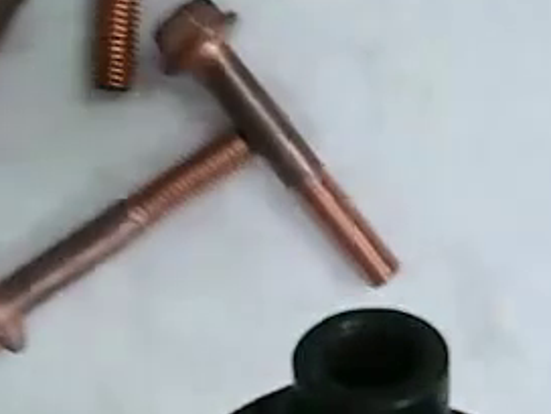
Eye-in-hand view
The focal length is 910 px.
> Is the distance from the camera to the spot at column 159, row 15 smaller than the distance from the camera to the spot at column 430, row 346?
no
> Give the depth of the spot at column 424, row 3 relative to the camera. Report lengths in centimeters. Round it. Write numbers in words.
twenty-one centimetres
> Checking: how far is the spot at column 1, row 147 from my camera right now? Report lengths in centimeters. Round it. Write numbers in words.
twenty-two centimetres
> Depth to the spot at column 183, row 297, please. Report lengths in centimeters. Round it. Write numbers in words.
twenty-two centimetres
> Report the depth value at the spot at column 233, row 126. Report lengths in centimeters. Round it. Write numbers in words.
twenty-one centimetres
